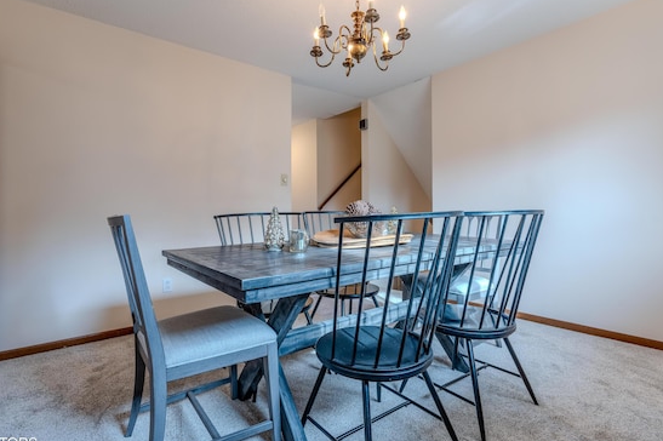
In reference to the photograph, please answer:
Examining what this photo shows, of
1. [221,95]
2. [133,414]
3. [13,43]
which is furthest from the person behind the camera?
[221,95]

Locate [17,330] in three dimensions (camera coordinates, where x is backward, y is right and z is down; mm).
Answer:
(-2159, -2004, 697)

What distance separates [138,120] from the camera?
260 centimetres

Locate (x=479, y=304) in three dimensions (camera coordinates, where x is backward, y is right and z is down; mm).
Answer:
(-3247, 1336, 759)

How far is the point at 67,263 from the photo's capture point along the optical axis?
2.33m

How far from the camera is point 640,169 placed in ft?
7.92

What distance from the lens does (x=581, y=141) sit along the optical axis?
2.66 m

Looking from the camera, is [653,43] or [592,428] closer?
[592,428]

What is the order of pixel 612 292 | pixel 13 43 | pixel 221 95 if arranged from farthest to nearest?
pixel 221 95, pixel 612 292, pixel 13 43

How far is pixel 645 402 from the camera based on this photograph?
1.73 meters

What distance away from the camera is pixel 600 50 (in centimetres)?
255

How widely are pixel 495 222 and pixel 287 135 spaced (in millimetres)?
2111

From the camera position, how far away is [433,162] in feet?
12.1

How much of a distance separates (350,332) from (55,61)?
264cm

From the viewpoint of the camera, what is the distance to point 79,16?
2.34 meters

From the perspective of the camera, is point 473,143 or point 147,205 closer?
point 147,205

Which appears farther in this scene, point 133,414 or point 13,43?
point 13,43

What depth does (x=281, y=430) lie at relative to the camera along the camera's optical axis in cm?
137

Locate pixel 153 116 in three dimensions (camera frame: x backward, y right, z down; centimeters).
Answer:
(-266, -141, -82)

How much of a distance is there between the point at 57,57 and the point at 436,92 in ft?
10.6

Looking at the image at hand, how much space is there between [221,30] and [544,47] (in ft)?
8.41

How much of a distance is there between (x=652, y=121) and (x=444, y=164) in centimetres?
155

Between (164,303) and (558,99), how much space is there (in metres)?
3.51
